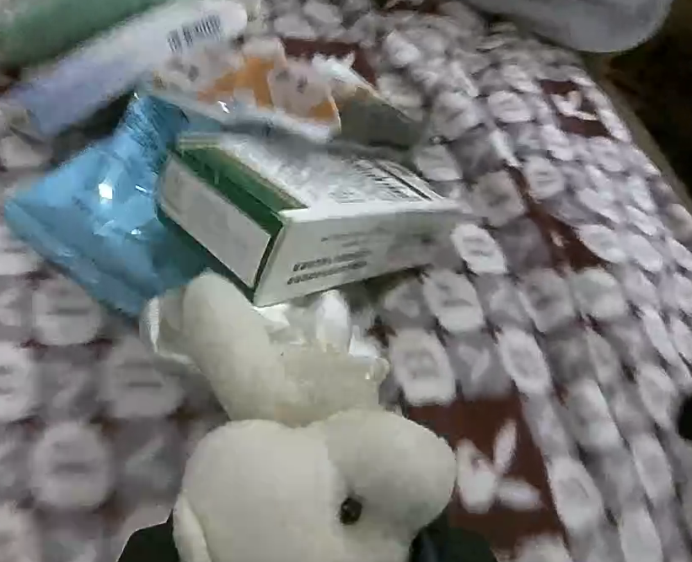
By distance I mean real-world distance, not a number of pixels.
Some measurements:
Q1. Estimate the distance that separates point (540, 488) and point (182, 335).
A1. 13.1 cm.

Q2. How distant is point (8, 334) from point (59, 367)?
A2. 2.4 cm.

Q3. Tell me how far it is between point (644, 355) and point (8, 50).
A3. 33.0 cm.

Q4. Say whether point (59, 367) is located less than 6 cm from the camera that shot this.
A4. No.

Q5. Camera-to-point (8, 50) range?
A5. 19.6 cm.

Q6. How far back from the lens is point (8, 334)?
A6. 14.6 cm.

